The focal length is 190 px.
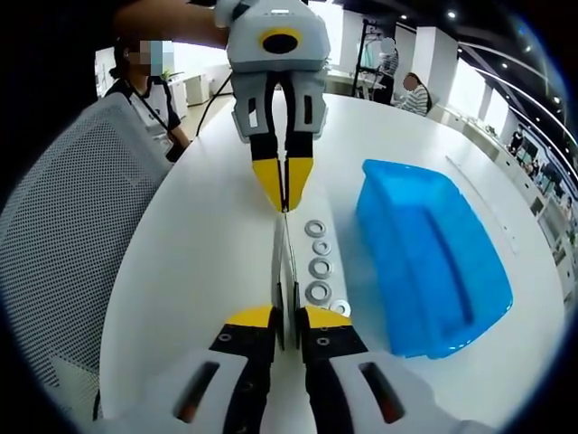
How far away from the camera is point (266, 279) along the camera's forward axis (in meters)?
0.138

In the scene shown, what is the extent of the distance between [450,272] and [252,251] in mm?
195

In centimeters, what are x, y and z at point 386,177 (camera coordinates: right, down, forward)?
(9.7, -4.3, 17.0)

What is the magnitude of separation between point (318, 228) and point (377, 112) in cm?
54.7

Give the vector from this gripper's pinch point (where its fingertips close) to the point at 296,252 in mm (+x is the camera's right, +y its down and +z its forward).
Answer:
(1, -36, 30)

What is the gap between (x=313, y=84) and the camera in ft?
0.427

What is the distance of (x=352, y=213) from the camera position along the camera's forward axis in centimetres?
18.8

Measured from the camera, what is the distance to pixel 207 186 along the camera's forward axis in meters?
0.208

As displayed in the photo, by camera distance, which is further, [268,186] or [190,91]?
[190,91]

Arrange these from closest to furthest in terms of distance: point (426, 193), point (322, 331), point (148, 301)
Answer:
point (322, 331) < point (148, 301) < point (426, 193)

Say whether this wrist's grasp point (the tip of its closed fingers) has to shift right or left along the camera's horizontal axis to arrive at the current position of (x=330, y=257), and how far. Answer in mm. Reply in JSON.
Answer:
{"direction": "right", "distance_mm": 30}

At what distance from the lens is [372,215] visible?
151 millimetres

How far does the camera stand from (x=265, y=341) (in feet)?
0.220

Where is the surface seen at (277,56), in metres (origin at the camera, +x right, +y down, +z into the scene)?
(-0.009, -0.121, 0.102)

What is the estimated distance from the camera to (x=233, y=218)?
0.581ft

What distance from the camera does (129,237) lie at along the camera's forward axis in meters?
0.175

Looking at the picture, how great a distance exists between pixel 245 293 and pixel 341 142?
284 mm

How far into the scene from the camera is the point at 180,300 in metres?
0.119

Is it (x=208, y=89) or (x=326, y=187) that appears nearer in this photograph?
(x=326, y=187)

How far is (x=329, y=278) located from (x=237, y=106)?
0.156 metres

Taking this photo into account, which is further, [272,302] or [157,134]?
[157,134]

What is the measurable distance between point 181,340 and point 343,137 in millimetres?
366

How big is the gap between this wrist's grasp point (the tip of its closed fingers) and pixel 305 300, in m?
0.009

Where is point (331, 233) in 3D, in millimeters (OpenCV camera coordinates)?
(38, 11, 170)

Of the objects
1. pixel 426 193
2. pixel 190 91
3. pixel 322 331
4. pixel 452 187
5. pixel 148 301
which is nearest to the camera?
pixel 322 331

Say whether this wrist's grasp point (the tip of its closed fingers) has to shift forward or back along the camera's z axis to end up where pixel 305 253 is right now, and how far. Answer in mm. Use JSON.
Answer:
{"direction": "forward", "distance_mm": 30}

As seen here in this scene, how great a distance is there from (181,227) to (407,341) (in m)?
0.208
